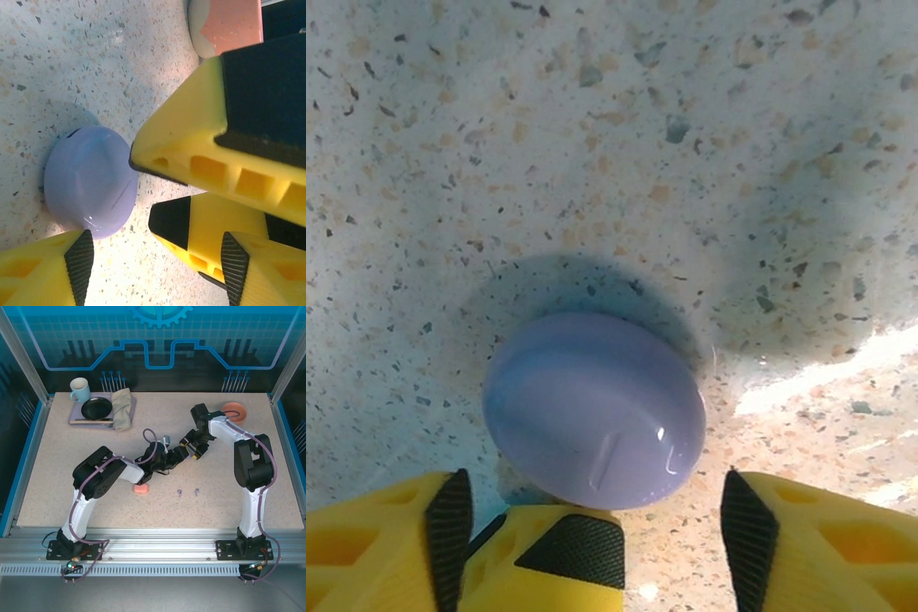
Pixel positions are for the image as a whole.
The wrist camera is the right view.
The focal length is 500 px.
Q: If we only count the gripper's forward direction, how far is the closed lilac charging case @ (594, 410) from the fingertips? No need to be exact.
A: 10 mm
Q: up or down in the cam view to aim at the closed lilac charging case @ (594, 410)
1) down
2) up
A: 2)
